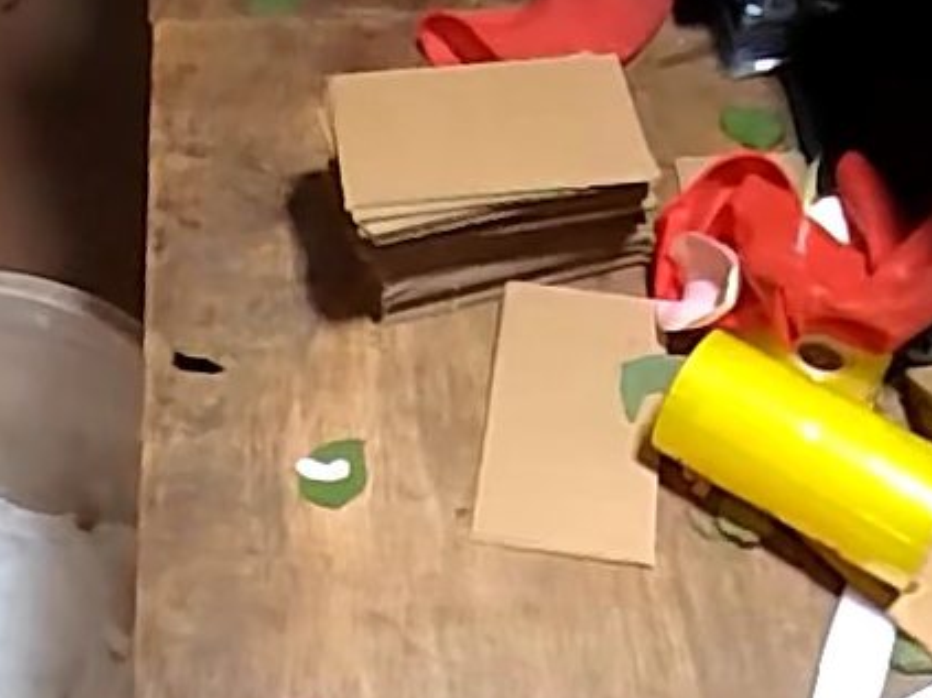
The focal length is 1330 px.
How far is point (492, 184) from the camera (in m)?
0.576
